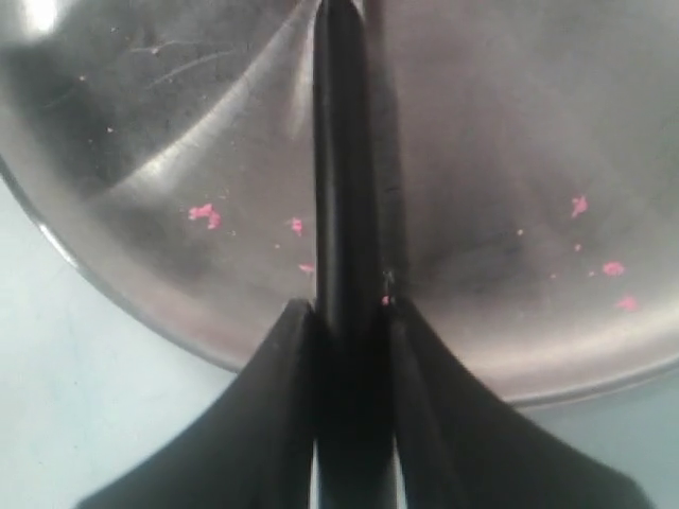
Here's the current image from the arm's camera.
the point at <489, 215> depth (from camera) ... 0.12 meters
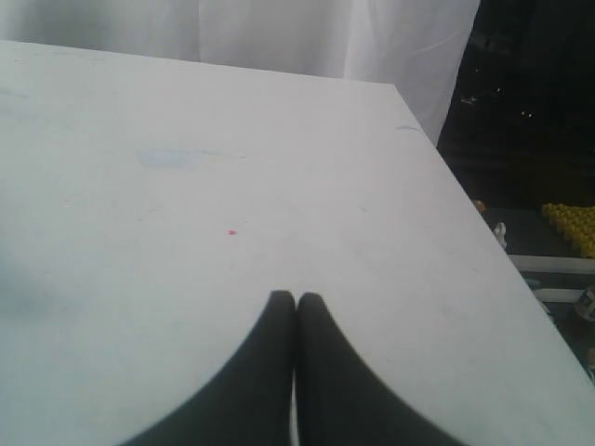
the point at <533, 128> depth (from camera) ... 1.77 meters
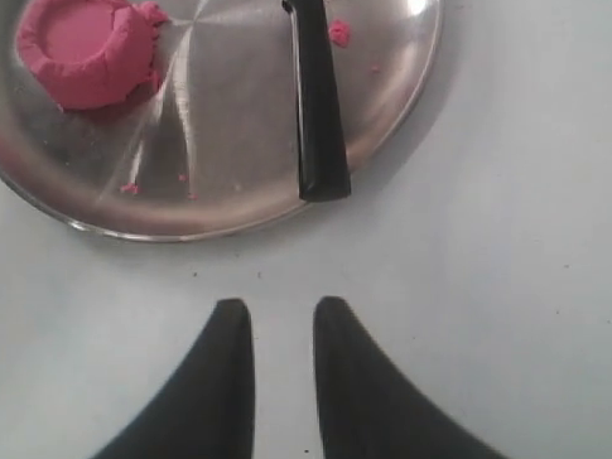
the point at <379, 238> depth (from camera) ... 0.30 meters
